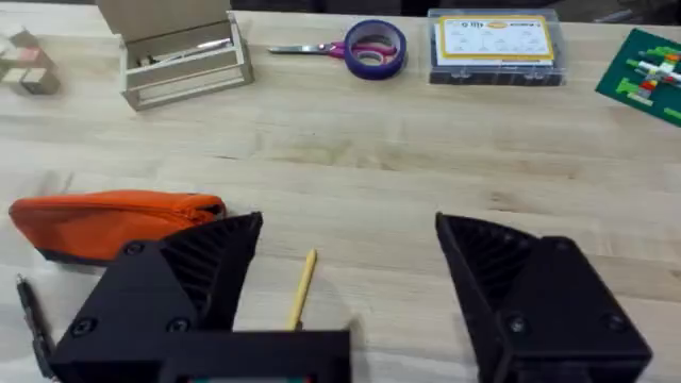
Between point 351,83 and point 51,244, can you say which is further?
point 351,83

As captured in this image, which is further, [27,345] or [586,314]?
[27,345]

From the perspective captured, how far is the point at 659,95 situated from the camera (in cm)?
54.4

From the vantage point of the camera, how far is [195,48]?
0.646 m

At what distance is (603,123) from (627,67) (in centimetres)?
11.5

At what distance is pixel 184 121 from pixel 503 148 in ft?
1.507

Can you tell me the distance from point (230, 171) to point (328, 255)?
0.184m

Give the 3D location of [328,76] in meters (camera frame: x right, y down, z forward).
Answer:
(-0.027, -0.172, 0.611)

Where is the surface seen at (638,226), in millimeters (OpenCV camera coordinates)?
(346, 48, 458)

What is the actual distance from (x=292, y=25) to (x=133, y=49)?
26.0cm

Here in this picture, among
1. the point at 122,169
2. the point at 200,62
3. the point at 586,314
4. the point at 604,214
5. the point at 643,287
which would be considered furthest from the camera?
the point at 200,62

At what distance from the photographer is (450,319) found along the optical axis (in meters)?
0.420

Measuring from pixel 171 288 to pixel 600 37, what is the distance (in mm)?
730

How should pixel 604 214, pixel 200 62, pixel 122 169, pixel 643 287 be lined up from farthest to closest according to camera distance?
pixel 200 62 → pixel 122 169 → pixel 604 214 → pixel 643 287

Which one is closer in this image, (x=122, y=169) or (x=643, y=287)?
(x=643, y=287)

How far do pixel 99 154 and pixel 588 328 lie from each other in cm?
62.4

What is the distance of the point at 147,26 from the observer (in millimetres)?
602

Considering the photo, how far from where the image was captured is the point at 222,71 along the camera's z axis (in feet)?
2.016

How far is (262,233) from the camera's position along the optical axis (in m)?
0.481

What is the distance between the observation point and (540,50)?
560 mm

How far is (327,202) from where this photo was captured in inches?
19.69

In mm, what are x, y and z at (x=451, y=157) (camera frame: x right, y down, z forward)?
(143, -37, 522)

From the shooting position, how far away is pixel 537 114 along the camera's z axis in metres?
0.549
